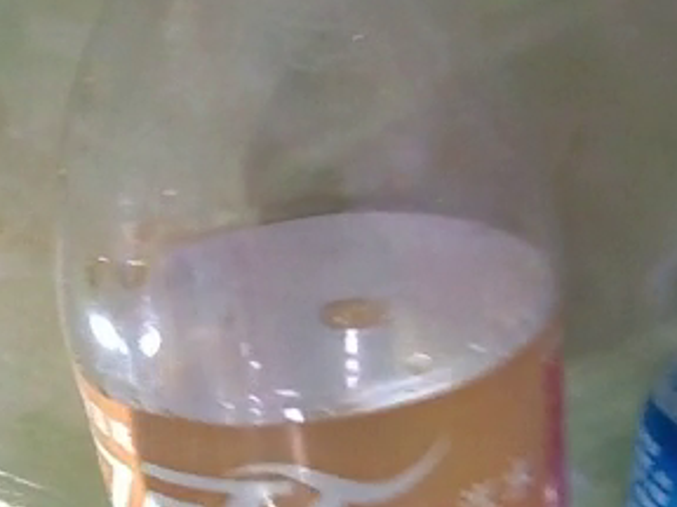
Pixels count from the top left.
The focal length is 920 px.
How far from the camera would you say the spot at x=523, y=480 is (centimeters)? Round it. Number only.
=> 10
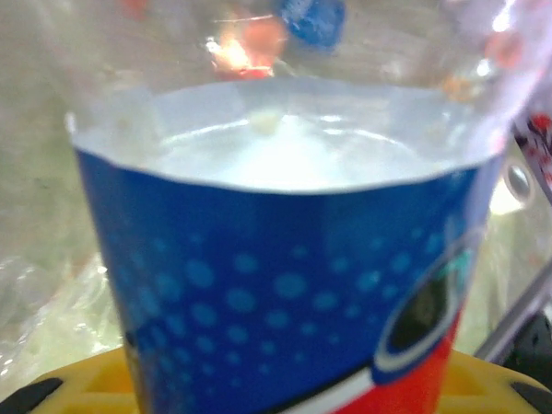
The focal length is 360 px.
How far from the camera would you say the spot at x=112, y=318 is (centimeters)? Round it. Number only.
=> 25
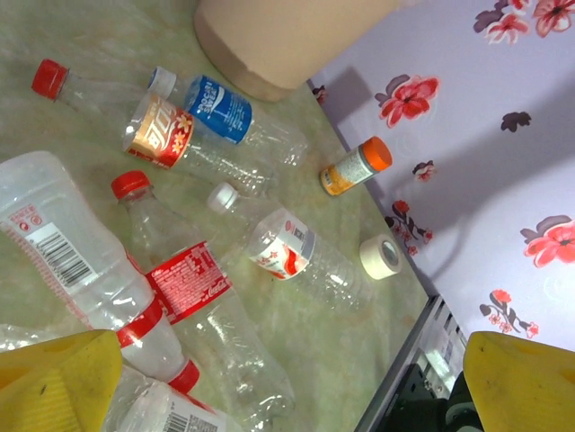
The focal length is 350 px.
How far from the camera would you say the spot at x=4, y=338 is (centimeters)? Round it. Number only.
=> 23
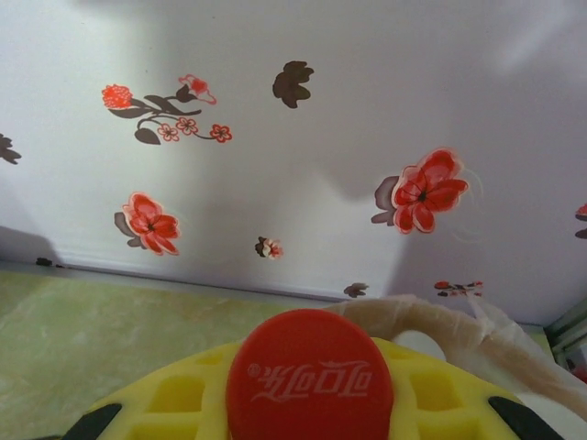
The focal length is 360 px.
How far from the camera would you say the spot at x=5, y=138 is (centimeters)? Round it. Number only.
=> 38
